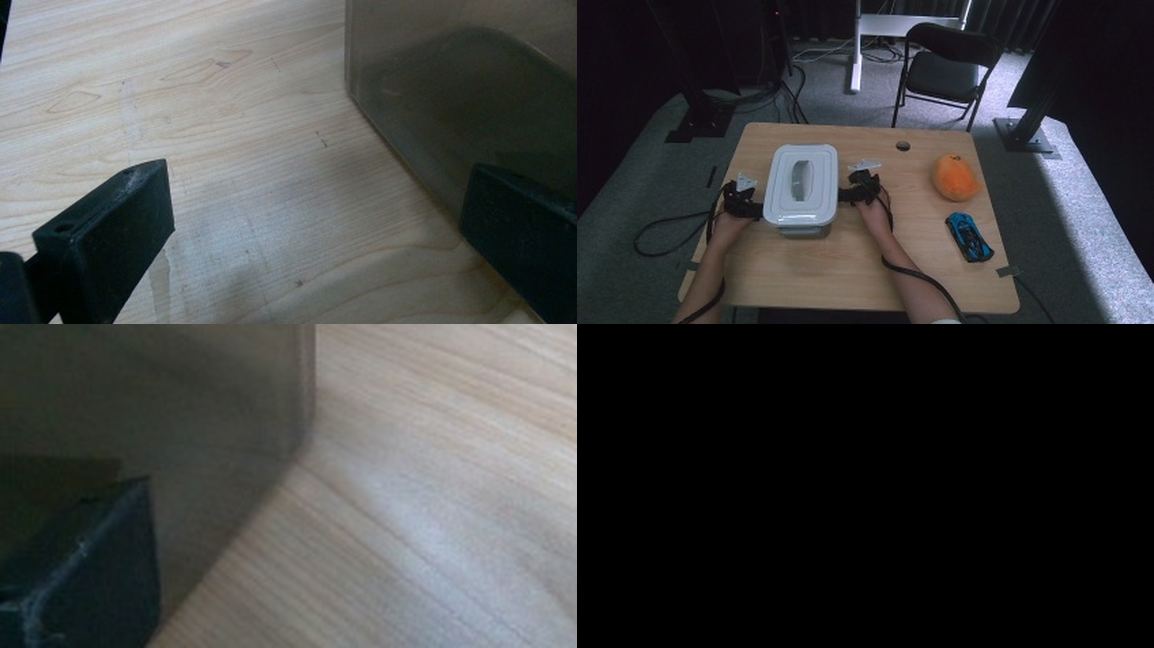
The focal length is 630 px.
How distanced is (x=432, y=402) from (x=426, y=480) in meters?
0.03

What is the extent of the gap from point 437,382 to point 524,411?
2.6cm

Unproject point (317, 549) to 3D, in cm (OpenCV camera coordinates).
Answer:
(0.7, 1.6, 15.5)

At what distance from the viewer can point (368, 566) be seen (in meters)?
0.15

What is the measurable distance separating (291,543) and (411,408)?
0.05m

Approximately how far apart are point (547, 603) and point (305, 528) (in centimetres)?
6.0

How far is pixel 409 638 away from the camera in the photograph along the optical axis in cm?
14.0

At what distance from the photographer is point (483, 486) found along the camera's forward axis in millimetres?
159

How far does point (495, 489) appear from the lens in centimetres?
15.8

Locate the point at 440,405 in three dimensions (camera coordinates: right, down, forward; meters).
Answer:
(0.043, -0.023, 0.175)

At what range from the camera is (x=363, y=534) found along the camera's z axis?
0.16 metres

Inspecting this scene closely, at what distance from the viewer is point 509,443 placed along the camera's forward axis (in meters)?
0.17

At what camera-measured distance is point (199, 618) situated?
14.9cm

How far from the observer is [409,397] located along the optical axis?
0.18m

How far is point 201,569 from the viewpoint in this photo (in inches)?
6.17

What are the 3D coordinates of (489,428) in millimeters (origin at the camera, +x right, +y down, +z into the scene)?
(55, -16, 168)
